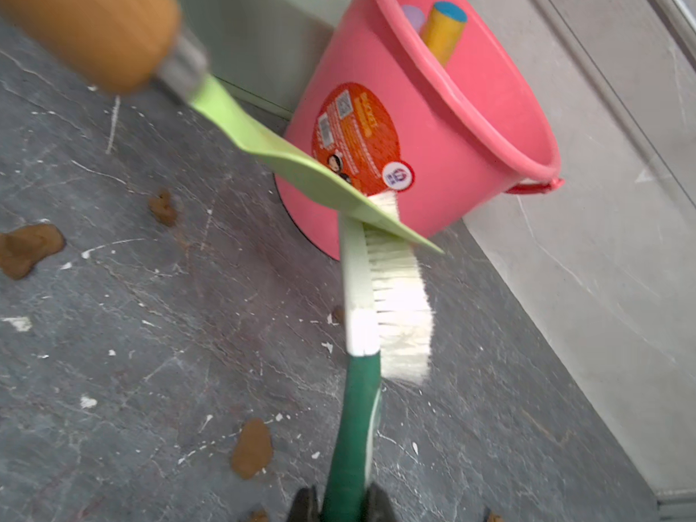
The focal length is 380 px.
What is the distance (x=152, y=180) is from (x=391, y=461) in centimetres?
27.2

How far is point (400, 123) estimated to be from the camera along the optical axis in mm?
255

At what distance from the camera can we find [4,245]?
194mm

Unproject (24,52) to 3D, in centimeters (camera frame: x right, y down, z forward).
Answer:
(-22.3, -13.3, 27.3)

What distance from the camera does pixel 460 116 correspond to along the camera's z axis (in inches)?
8.91

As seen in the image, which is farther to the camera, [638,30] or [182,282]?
[638,30]

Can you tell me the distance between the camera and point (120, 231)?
0.830 feet

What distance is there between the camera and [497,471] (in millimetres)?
370

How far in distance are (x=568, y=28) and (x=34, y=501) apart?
631mm

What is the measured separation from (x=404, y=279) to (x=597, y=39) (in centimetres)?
50.5

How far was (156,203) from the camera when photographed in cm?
26.8

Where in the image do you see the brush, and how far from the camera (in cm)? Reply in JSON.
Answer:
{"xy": [398, 300], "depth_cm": 12.2}

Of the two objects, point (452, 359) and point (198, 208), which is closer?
point (198, 208)

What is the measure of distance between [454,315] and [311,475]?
0.261 m

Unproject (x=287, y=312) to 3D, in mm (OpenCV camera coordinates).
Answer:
(-49, 39, 305)

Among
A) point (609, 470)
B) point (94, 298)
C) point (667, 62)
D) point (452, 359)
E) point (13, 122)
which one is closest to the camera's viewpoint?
point (94, 298)

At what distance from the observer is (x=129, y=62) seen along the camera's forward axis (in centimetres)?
6.8

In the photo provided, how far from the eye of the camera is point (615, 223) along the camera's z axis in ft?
1.699
